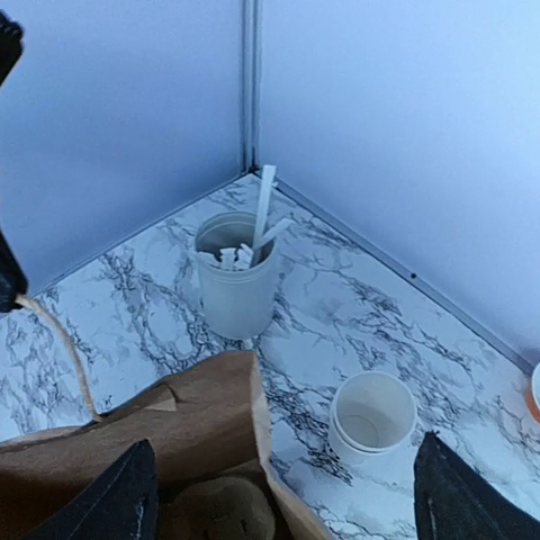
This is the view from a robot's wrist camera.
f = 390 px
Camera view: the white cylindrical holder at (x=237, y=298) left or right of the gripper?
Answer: left
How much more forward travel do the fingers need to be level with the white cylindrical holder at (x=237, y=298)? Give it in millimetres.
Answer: approx. 356mm
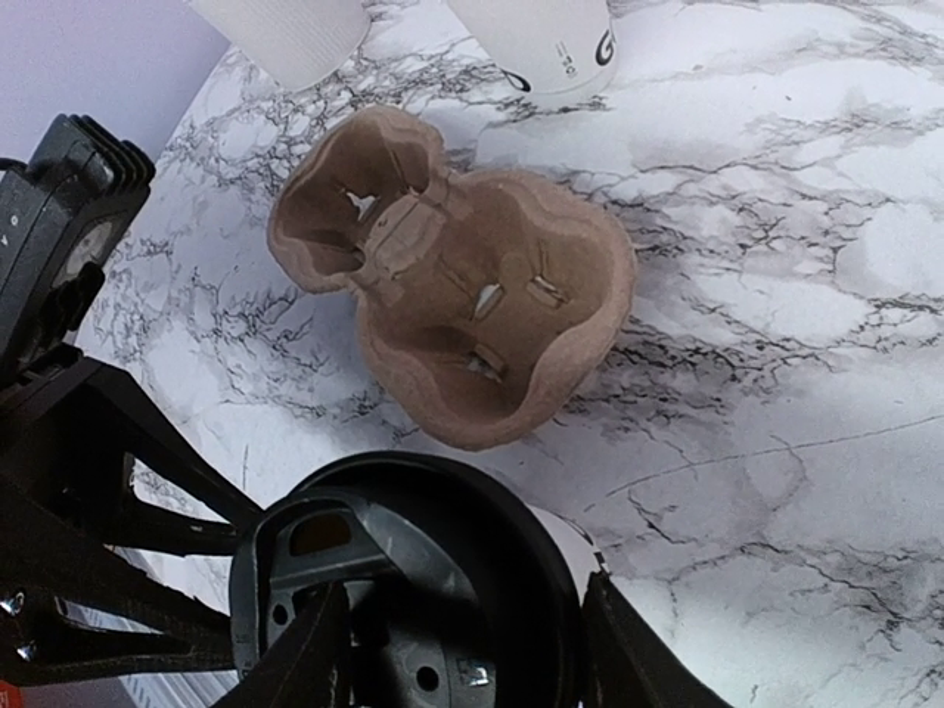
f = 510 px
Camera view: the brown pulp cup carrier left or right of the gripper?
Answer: right
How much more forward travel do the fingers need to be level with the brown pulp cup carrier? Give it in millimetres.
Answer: approx. 165mm
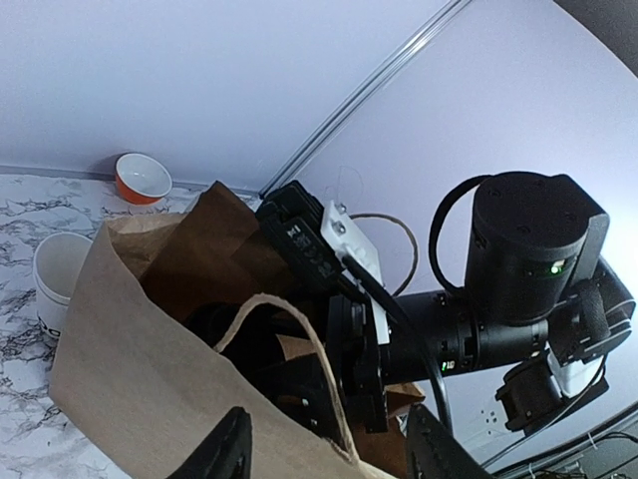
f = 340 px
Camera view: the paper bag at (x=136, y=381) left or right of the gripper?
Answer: left
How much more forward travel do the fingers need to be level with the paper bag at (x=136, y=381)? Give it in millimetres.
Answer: approx. 71mm
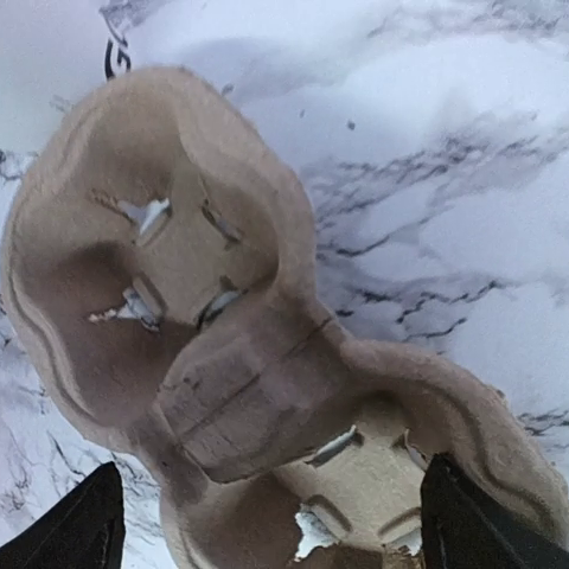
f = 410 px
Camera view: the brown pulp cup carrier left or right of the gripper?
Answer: left
